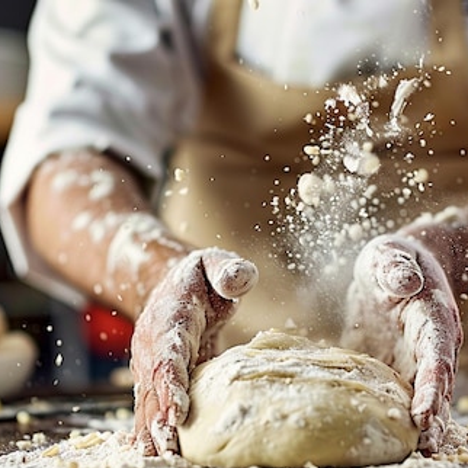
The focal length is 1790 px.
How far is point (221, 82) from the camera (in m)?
2.050
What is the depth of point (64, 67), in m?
2.056
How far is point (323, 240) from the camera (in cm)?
151.7
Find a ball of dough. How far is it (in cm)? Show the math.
Location: (297, 409)
Opposite edges: (192, 406), (407, 412)
Size in the image = sqrt((407 - 192)^2 + (412 - 406)^2) = 215 px
Real size ≈ 17.0 cm
Depth = focal length * real size / size in the image = 1790 * 17.0 / 215 = 141.5 cm
